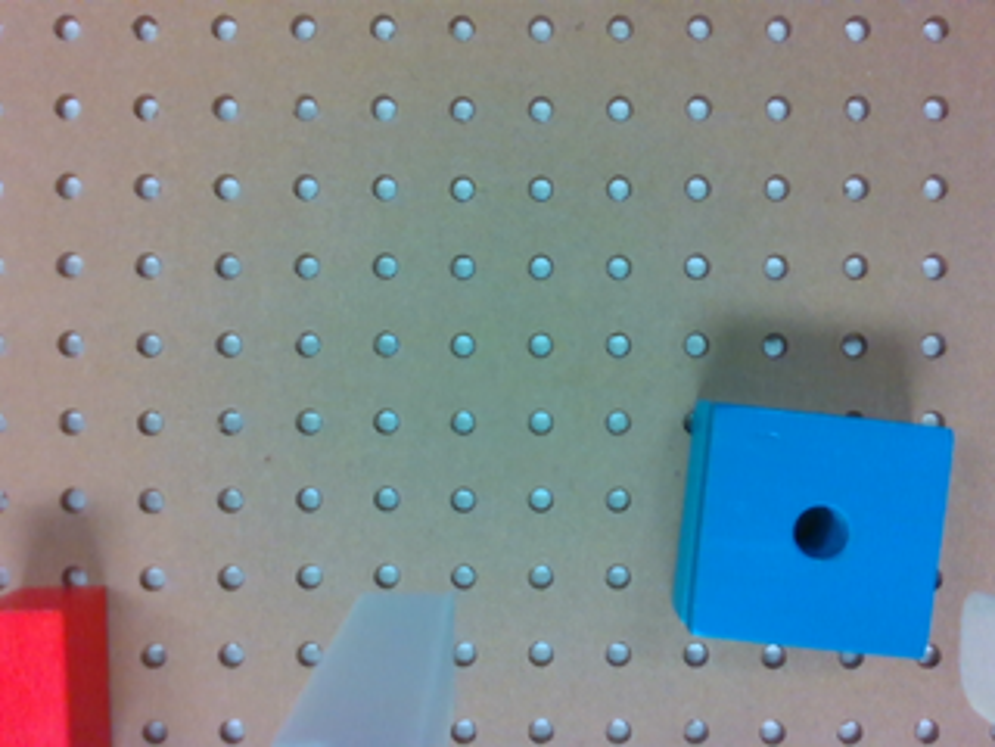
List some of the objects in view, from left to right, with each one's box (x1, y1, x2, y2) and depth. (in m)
1. red block: [0, 588, 112, 747]; 0.284 m
2. blue block: [675, 402, 955, 660]; 0.303 m

